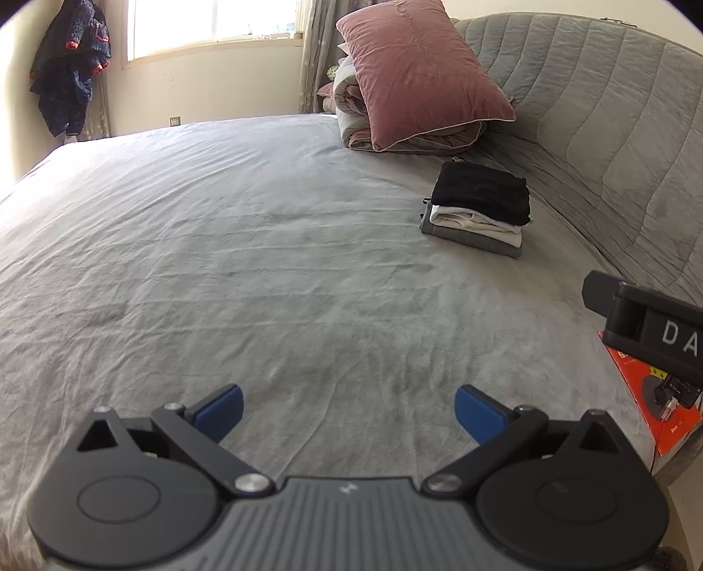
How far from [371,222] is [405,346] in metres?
0.297

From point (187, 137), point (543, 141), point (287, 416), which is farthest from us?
point (187, 137)

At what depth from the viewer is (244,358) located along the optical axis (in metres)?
0.345

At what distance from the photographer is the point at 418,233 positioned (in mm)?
579

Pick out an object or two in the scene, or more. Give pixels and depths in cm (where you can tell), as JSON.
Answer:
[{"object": "pink pillow", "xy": [418, 75], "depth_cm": 69.3}, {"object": "grey bed", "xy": [264, 264], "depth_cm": 47.5}, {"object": "dark jacket", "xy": [70, 66]}, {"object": "orange booklet", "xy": [646, 395]}]

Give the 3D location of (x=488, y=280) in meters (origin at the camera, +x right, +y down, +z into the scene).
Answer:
(0.225, -0.047, 0.495)

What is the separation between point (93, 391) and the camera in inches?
10.99

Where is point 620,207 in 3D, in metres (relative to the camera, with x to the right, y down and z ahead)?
(0.616, -0.231, 0.527)

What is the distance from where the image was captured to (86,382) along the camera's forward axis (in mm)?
284

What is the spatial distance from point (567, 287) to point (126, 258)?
768 millimetres

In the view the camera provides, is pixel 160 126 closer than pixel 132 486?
No

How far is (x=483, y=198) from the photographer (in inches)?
20.00

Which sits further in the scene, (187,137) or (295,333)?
(187,137)

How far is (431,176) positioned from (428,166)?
0.088m

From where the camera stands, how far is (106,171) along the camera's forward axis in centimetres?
78.3

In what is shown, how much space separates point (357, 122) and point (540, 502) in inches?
42.99

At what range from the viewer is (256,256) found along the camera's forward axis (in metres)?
0.485

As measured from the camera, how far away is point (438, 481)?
0.062 metres
